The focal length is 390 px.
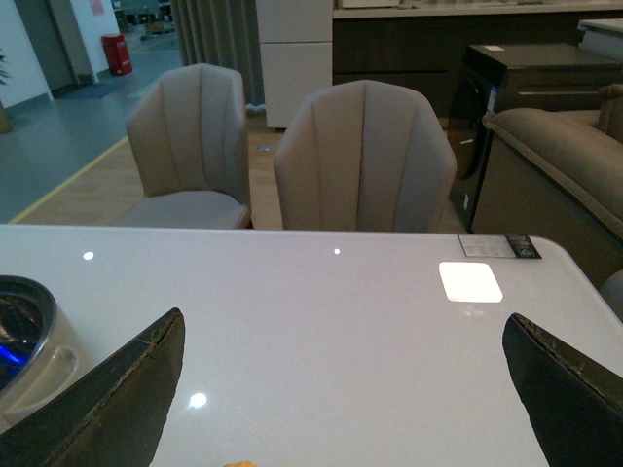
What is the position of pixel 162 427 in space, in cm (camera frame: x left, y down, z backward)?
(3.5, 4.4, -8.9)

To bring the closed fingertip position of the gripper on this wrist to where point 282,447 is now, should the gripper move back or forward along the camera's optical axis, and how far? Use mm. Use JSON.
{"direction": "forward", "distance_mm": 339}

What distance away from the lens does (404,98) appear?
0.971 metres

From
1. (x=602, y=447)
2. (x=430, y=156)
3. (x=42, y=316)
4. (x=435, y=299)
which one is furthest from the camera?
(x=430, y=156)

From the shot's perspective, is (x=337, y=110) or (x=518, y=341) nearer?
(x=518, y=341)

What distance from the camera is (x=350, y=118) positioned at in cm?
98.5

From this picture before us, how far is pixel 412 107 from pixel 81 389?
101.1 cm

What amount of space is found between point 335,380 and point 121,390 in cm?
47.8

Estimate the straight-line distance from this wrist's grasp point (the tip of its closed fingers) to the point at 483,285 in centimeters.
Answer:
64.9

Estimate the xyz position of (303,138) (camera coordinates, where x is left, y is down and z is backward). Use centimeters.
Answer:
(2.1, -24.8, -96.6)

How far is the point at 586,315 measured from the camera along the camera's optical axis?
0.614 metres

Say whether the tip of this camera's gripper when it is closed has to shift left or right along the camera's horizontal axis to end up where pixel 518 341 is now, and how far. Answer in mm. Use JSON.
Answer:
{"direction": "right", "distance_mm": 43}

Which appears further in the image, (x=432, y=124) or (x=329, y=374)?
(x=432, y=124)

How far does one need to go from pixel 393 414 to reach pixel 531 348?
0.432 meters

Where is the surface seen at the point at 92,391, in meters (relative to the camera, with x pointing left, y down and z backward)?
(0.040, 0.028, -0.069)

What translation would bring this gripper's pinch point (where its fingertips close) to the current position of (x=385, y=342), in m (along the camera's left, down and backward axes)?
(-0.101, 0.132, -0.470)

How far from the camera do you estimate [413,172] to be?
38.34 inches

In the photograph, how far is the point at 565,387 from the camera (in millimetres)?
79

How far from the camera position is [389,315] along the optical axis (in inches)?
24.30

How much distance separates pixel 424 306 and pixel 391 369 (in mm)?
144

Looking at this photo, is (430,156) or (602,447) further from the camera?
(430,156)

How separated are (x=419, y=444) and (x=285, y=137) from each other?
2.428ft

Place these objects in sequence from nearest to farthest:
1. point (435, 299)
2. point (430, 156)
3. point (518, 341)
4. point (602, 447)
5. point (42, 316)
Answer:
point (602, 447) → point (518, 341) → point (42, 316) → point (435, 299) → point (430, 156)

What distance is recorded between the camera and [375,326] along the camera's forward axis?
599mm

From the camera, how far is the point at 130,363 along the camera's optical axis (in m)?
0.077

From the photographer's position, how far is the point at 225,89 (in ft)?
3.876

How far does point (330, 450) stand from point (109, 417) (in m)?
0.428
